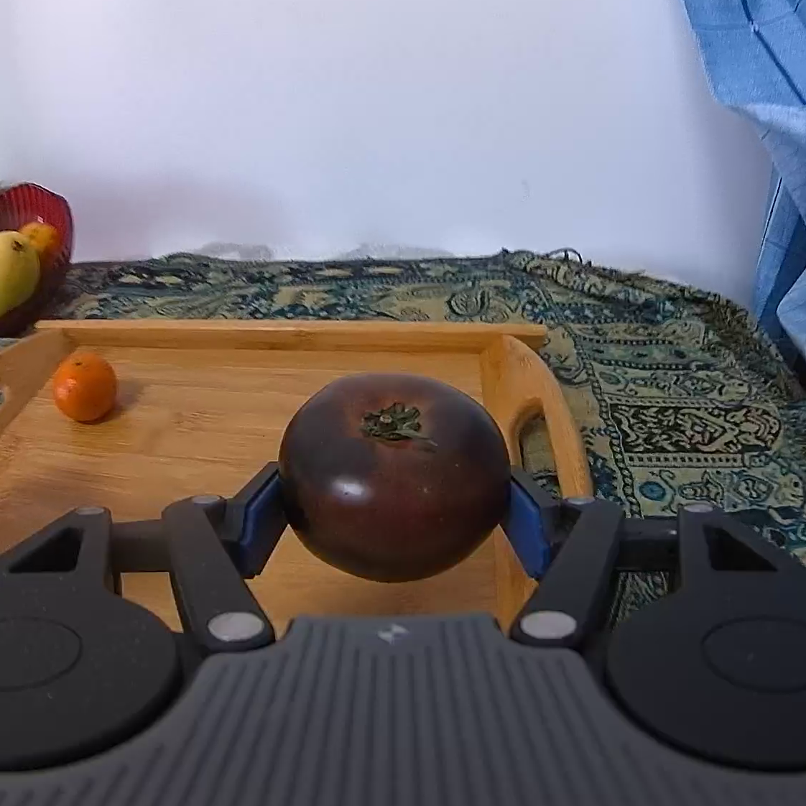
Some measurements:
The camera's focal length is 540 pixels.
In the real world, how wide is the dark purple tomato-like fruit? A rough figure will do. 5cm
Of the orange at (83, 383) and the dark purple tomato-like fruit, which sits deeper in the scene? The orange
